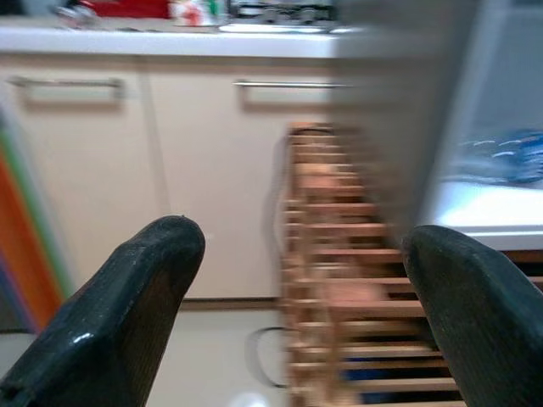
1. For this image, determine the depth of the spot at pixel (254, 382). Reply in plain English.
Seen from the camera, the spot at pixel (254, 382) lies at a depth of 87.4 centimeters.
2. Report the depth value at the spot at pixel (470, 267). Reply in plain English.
Looking through the camera, the spot at pixel (470, 267) is about 7.3 centimeters away.
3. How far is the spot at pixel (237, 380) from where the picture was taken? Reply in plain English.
The camera sees the spot at pixel (237, 380) at a depth of 87.7 centimeters.
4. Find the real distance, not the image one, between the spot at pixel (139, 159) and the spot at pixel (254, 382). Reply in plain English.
The direct distance between the spot at pixel (139, 159) and the spot at pixel (254, 382) works out to 61.7 centimeters.
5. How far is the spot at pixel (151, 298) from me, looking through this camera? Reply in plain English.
The spot at pixel (151, 298) lies at roughly 6.9 centimeters from the camera.
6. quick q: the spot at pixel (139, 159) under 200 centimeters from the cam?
Yes.
